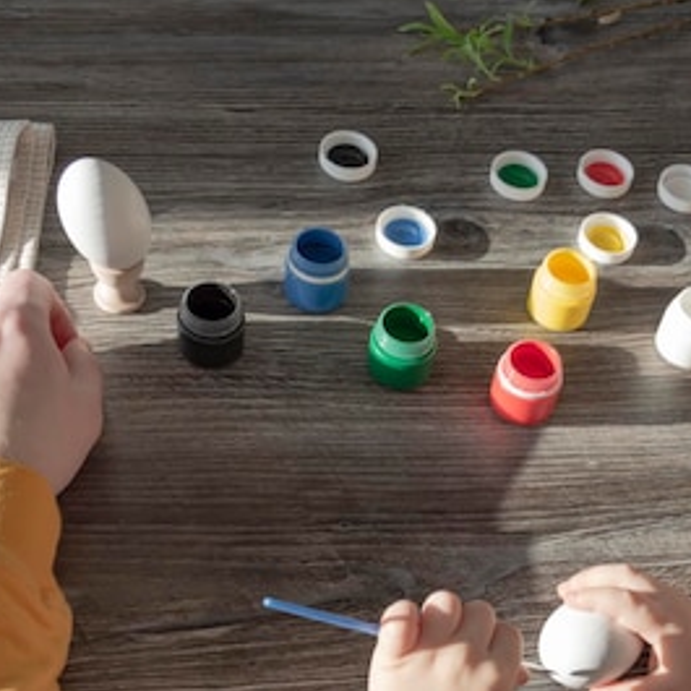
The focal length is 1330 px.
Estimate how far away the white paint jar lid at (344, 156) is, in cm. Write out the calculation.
Edge pixels: (317, 156), (379, 156)
Actual size: about 4.4 cm
Apparent size = 379 - 317 = 62 px
Depth = focal length * actual size / apparent size = 1330 * 4.4 / 62 = 94.4 cm
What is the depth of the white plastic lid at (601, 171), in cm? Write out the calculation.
Edge pixels: (576, 174), (634, 174)
Actual size: about 4.3 cm
Apparent size = 634 - 576 = 58 px
Depth = focal length * actual size / apparent size = 1330 * 4.3 / 58 = 98.6 cm
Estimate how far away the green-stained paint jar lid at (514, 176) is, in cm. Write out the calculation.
Edge pixels: (488, 176), (547, 176)
Actual size: about 4.3 cm
Apparent size = 547 - 488 = 59 px
Depth = focal length * actual size / apparent size = 1330 * 4.3 / 59 = 96.9 cm
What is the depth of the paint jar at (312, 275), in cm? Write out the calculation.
Edge pixels: (316, 227), (316, 314)
Actual size: about 5.7 cm
Apparent size = 314 - 227 = 87 px
Depth = focal length * actual size / apparent size = 1330 * 5.7 / 87 = 87.1 cm
